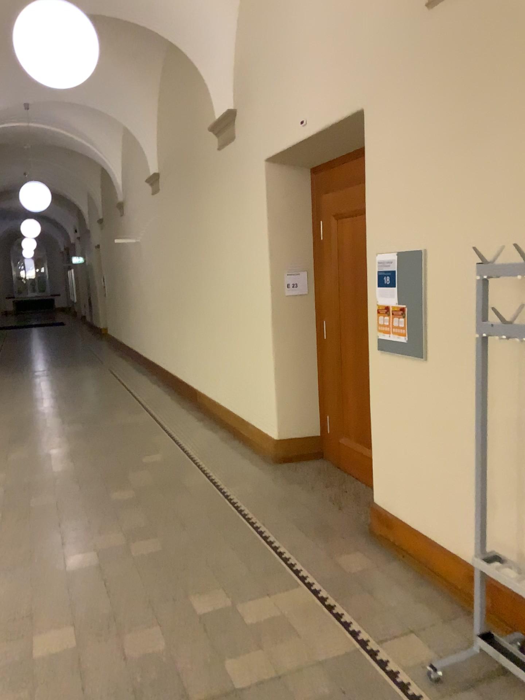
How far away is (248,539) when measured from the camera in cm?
381

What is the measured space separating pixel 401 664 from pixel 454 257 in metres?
1.89

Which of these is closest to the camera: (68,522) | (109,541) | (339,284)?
(109,541)

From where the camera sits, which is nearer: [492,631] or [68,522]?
[492,631]

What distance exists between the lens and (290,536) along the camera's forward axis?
3818 mm

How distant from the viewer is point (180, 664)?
2.62m

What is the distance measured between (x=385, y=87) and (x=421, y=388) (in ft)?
5.55

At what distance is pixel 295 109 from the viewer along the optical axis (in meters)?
4.30

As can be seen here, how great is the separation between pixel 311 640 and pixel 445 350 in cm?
156

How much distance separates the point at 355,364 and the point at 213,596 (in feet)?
7.11

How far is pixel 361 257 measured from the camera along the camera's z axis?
14.5 ft

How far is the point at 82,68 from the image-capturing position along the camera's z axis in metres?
3.47

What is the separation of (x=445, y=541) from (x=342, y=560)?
66 centimetres

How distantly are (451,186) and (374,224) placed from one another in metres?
0.63

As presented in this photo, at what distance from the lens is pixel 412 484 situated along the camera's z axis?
3.37 m

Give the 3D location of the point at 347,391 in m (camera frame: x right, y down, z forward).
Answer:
(0.71, 0.40, 4.79)

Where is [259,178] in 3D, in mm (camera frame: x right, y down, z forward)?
(-13, -1401, 4934)

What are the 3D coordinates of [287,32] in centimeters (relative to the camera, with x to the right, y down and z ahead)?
(20, -237, 443)

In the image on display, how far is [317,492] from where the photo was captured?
4.57m

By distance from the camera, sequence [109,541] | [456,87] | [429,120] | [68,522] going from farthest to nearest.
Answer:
[68,522] > [109,541] > [429,120] > [456,87]

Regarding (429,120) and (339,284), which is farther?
(339,284)

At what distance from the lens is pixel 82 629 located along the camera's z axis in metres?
2.90
